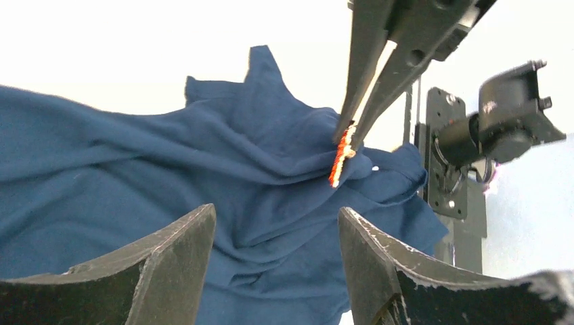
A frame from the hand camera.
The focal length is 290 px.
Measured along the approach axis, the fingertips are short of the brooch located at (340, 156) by 0.051 meters.
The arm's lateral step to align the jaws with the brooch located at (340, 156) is 0.040 meters to the right.
